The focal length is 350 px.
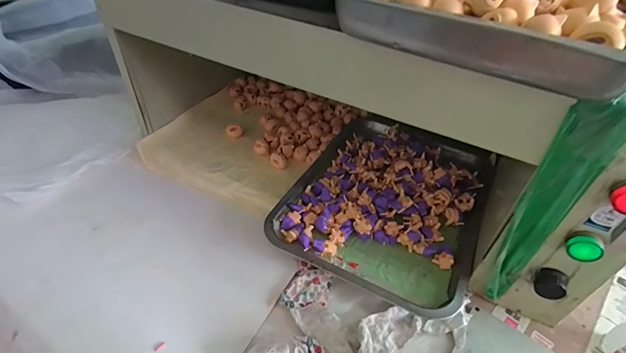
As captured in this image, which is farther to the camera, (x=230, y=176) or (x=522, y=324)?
(x=230, y=176)

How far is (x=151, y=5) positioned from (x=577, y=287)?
58.5cm

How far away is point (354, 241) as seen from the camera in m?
0.476

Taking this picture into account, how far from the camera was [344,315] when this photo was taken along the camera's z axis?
16.26 inches

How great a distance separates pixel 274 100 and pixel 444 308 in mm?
491

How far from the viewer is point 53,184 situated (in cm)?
52.3

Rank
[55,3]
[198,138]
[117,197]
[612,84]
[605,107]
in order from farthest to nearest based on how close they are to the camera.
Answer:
[55,3]
[198,138]
[117,197]
[605,107]
[612,84]

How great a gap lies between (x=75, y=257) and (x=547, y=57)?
56.9 centimetres

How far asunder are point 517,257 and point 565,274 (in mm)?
47

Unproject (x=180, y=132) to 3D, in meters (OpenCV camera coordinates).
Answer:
(-0.241, -0.079, 0.628)

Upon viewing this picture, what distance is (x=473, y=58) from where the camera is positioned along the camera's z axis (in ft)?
0.871

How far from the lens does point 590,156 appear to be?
0.277 m

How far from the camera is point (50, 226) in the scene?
493 mm

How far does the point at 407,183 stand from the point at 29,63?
74.7 cm

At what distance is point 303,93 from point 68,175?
0.428 metres

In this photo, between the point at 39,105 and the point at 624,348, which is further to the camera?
the point at 39,105

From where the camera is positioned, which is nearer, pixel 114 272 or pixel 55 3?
pixel 114 272

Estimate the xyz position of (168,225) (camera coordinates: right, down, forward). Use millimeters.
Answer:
(-212, 72, 508)

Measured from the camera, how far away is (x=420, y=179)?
52.2cm

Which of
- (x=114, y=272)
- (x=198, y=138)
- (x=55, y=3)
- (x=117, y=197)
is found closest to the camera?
(x=114, y=272)

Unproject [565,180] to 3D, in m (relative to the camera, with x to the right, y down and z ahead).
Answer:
(0.218, 0.003, 0.299)

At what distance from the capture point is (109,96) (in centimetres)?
71.1

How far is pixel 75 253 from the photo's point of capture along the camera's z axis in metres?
0.474
